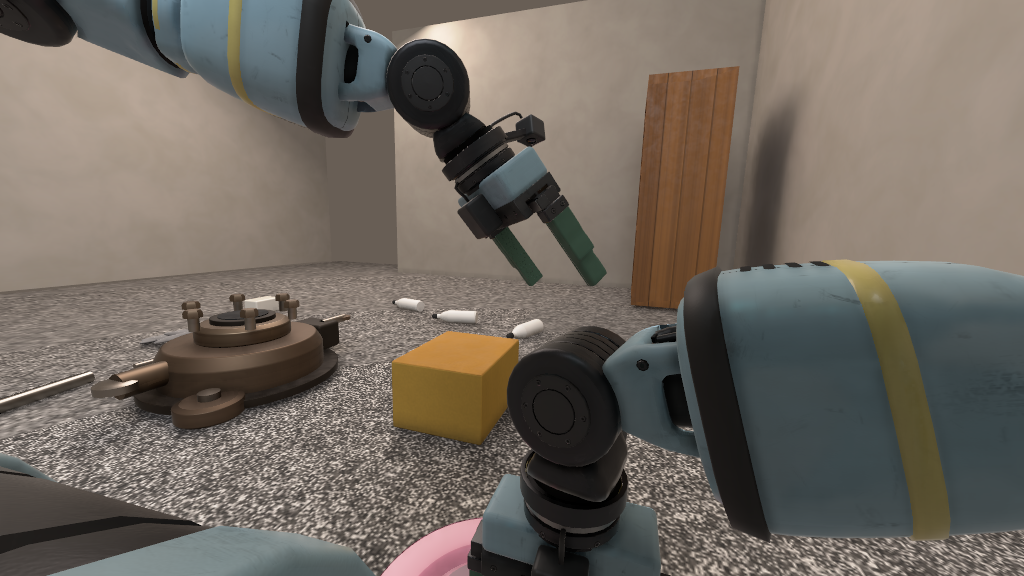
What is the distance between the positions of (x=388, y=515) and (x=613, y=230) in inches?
107.73

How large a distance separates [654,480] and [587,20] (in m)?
3.243

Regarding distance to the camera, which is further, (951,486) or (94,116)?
(94,116)

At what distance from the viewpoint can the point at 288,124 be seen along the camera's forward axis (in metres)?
3.965

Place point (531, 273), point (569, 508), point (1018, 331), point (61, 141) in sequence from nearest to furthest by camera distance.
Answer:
point (1018, 331) < point (569, 508) < point (531, 273) < point (61, 141)

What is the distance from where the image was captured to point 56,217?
7.931ft

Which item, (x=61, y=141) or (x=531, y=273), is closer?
(x=531, y=273)

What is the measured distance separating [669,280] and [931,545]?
1.672m

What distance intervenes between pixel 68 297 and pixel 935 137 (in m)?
3.889

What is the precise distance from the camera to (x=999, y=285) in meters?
0.115

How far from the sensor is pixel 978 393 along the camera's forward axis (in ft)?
0.362

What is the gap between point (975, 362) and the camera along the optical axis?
0.362 feet

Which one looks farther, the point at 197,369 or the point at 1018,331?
the point at 197,369

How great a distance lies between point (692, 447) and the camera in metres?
0.172

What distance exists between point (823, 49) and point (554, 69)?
1823 millimetres

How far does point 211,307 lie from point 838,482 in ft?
8.271

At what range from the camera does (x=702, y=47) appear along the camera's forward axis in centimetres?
261.6

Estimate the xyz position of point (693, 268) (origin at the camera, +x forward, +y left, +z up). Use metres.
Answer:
(2.096, -1.040, 0.112)

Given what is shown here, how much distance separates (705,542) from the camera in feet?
1.807

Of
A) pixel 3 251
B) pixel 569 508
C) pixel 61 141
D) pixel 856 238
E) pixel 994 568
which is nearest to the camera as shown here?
pixel 569 508

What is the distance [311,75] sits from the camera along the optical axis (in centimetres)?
27.3

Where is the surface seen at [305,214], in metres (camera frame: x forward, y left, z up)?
(4.255, 2.401, 0.855)

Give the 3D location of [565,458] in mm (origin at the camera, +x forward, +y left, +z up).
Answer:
(204, -30, -95)
